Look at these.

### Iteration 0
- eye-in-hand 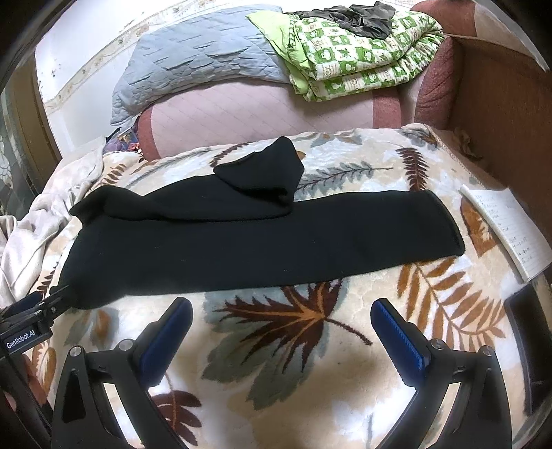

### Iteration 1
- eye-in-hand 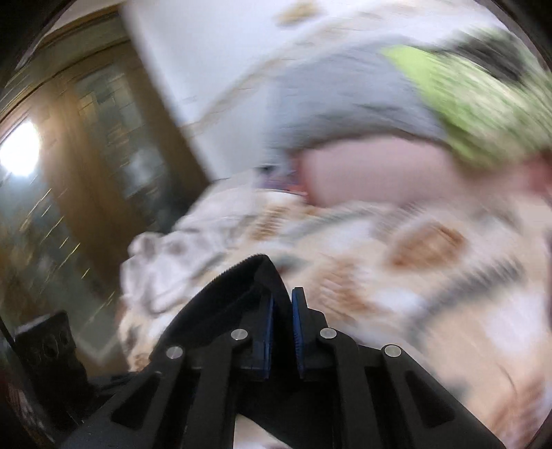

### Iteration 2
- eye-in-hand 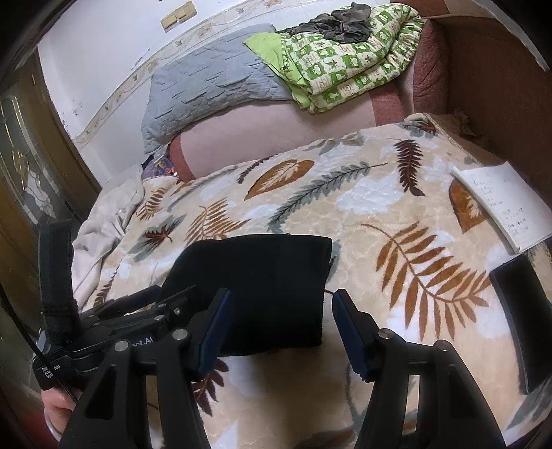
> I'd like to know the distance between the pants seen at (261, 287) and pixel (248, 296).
The distance of the pants seen at (261, 287) from pixel (248, 296) is about 1.8 centimetres.
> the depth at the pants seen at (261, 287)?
The pants seen at (261, 287) is at a depth of 20.9 centimetres.
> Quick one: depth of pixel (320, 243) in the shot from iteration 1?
The distance between the lens and pixel (320, 243) in the shot from iteration 1 is 46.2 centimetres.
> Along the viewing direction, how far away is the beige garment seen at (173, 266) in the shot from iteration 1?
From where the picture was taken, the beige garment seen at (173, 266) in the shot from iteration 1 is about 50.9 centimetres away.
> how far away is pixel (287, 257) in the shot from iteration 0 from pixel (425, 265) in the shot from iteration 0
The estimated distance from pixel (287, 257) in the shot from iteration 0 to pixel (425, 265) in the shot from iteration 0 is 14.8 centimetres.
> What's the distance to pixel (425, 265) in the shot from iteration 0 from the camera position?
Seen from the camera, pixel (425, 265) in the shot from iteration 0 lies at a depth of 18.4 centimetres.
